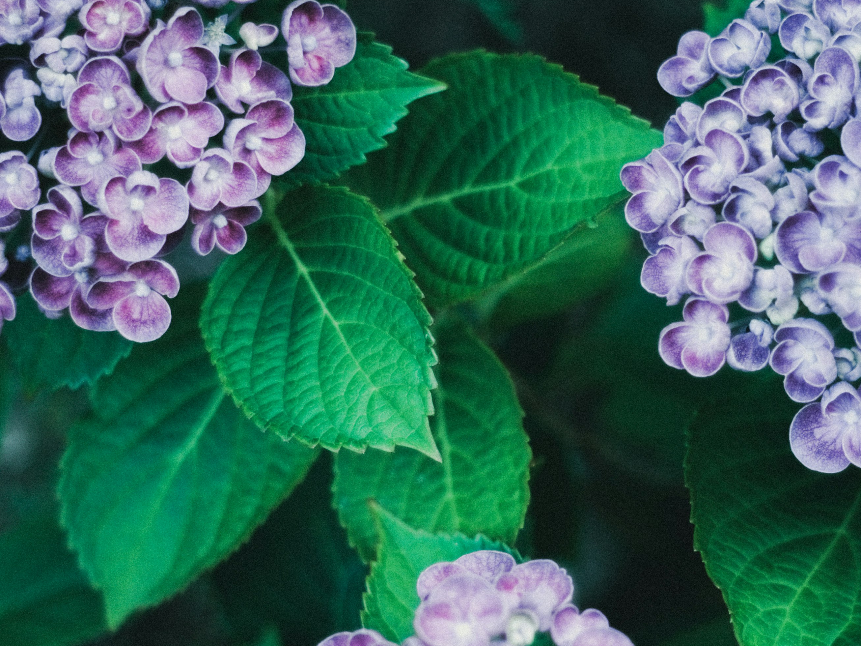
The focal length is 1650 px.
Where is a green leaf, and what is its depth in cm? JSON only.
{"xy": [166, 473], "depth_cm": 49.9}
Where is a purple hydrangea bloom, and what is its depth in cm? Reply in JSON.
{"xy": [847, 428], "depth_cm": 40.6}
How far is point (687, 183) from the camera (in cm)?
40.0
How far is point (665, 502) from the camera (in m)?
0.627
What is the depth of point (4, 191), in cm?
40.7
